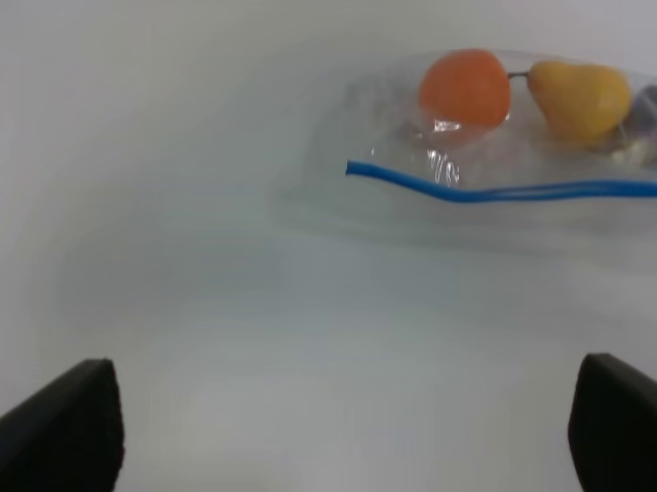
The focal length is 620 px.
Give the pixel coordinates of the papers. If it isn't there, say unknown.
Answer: unknown
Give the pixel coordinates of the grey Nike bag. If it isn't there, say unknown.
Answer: unknown
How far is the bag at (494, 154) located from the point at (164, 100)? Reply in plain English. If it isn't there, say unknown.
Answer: distance from the bag at (494, 154) to the point at (164, 100) is roughly 31.5 centimeters
